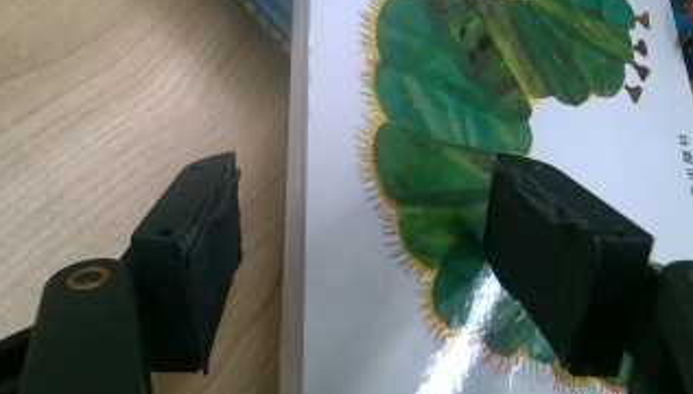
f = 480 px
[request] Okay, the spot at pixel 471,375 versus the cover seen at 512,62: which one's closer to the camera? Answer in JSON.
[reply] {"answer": "spot at pixel 471,375"}
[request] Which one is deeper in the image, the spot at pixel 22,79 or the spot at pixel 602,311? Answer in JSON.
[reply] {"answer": "spot at pixel 22,79"}
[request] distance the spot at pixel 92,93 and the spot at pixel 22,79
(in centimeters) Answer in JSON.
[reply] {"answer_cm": 1.7}
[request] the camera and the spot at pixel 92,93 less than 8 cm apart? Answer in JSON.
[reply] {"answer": false}
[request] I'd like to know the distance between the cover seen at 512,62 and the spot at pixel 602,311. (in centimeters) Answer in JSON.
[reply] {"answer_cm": 6.5}
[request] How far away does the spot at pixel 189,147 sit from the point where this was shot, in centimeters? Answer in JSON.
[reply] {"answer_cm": 13.1}
